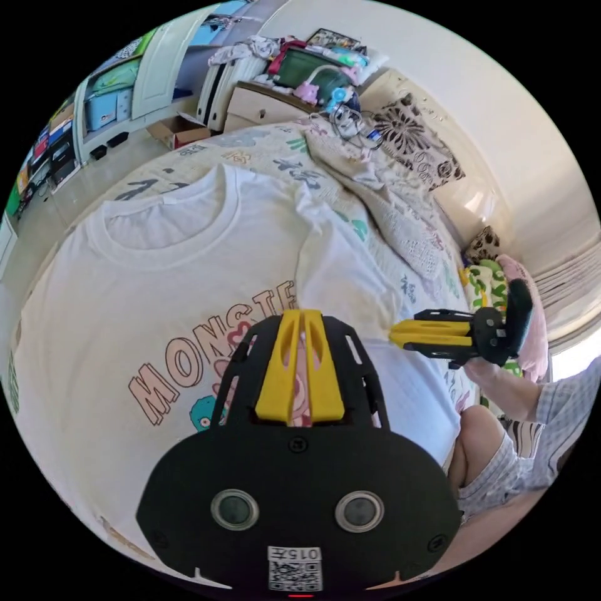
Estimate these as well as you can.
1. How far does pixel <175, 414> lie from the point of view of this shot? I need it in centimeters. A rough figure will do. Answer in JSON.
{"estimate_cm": 12}
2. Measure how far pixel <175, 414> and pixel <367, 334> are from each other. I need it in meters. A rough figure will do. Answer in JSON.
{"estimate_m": 0.27}
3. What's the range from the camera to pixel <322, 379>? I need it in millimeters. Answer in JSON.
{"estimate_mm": 74}
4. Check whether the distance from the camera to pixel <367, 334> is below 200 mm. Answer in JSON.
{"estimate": false}
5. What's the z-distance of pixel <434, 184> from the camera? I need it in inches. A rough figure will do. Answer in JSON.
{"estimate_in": 31}
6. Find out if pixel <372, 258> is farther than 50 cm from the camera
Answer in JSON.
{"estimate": false}
